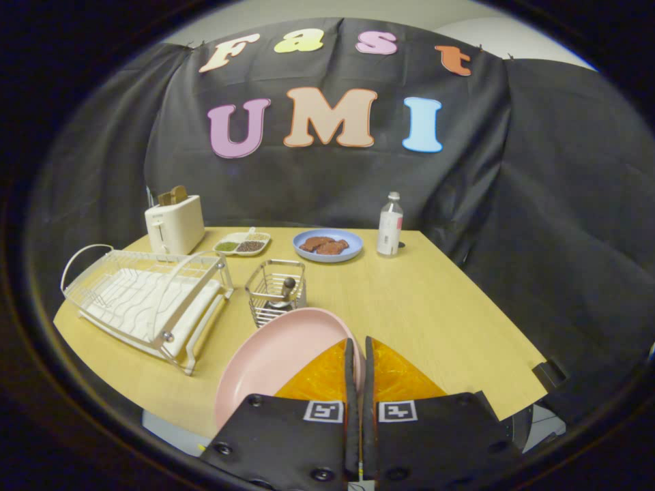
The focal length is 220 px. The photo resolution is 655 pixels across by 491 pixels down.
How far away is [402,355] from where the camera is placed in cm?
30.5

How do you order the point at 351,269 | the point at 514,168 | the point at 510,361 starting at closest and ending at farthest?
1. the point at 510,361
2. the point at 351,269
3. the point at 514,168

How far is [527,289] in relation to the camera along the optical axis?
2.027ft

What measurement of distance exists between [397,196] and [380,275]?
248mm

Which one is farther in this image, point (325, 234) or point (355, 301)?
point (325, 234)

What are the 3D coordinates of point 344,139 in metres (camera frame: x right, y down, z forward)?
(0.049, -0.465, 0.765)

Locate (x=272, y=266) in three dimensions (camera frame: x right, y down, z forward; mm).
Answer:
(-144, 62, 569)

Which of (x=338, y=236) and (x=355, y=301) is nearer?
(x=355, y=301)

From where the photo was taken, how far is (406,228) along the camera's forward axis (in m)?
0.880

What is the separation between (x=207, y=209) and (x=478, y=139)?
1.242 m

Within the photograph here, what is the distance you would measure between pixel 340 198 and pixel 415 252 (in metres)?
0.390

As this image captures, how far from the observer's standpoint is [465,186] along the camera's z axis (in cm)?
80.8

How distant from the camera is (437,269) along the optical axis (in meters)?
0.556

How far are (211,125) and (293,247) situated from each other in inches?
28.85

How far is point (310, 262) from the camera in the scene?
60.2cm

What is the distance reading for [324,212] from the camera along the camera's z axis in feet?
2.924

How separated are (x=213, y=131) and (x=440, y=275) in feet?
3.454

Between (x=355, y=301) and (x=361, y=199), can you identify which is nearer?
(x=355, y=301)

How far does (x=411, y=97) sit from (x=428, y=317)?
0.913 meters

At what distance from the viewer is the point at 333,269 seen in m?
0.570

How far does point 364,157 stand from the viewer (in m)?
0.794

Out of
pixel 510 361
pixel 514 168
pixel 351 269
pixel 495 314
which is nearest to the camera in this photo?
pixel 510 361

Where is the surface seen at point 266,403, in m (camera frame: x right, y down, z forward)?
(-0.027, 0.067, 0.062)
